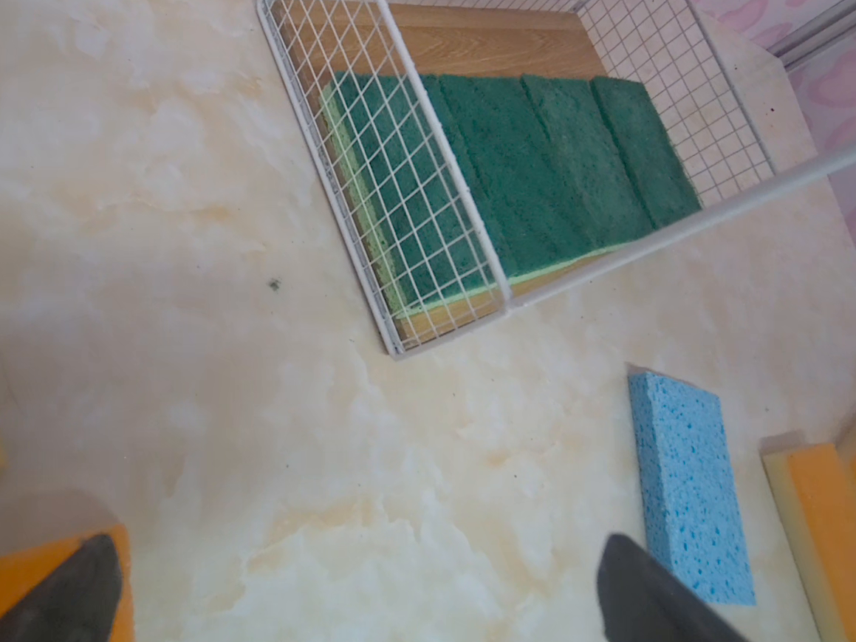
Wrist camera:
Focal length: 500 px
Trimming one side off the image so that the blue sponge @ <685, 462> stays in, which side goes, the left or right?

left

From the camera's point of view, which way should the gripper move to get away from the blue sponge @ <685, 462>, right or left?

left

